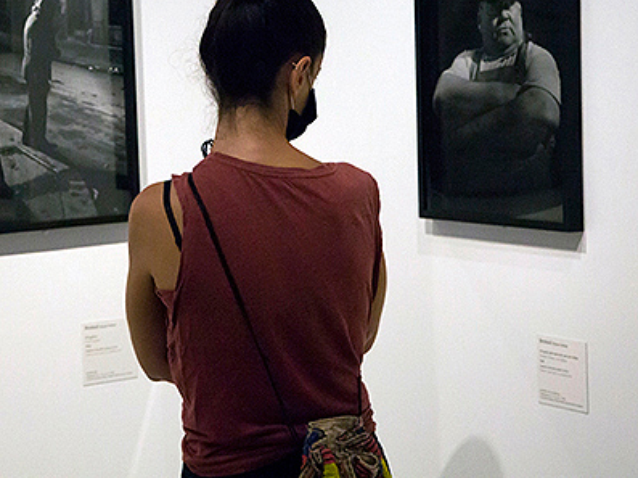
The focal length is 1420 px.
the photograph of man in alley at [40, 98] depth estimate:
3.36 m
